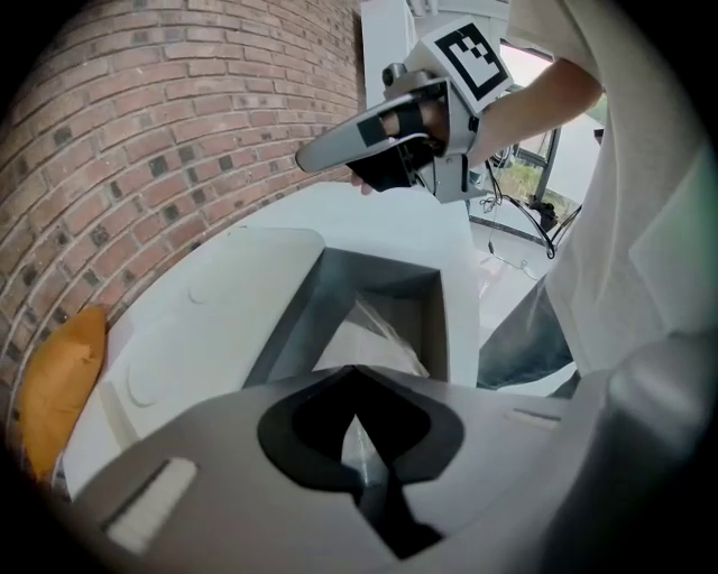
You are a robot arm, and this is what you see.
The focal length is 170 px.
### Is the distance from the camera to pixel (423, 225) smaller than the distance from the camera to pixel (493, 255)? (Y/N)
Y

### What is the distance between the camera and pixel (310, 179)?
703 mm

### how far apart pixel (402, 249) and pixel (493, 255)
1877 mm

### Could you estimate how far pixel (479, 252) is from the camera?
1570 mm

